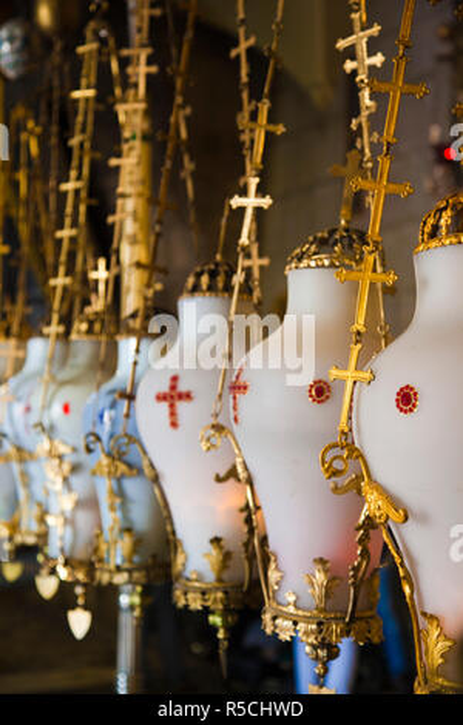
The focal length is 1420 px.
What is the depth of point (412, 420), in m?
1.195
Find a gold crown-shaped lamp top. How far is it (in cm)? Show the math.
Pixel: (329, 250)
Edge pixels: (286, 263), (366, 239)
Size in pixels = sqrt((366 - 286)^2 + (263 - 239)^2) = 84 px
Actual size ≈ 8.6 cm
Depth = focal length * actual size / size in pixels = 1420 * 8.6 / 84 = 145.4 cm
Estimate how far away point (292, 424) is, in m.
1.398
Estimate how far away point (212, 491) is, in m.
1.636
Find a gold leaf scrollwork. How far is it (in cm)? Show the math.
Pixel: (434, 645)
Edge pixels: (432, 614), (435, 681)
Size in pixels = sqrt((435 - 432)^2 + (681 - 614)^2) = 67 px
Actual size ≈ 5.7 cm
Depth = focal length * actual size / size in pixels = 1420 * 5.7 / 67 = 120.8 cm
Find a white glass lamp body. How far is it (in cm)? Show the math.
Pixel: (301, 438)
Edge pixels: (298, 269), (304, 608)
Size in pixels = sqrt((304 - 298)^2 + (608 - 269)^2) = 339 px
Actual size ≈ 34.1 cm
Depth = focal length * actual size / size in pixels = 1420 * 34.1 / 339 = 142.8 cm
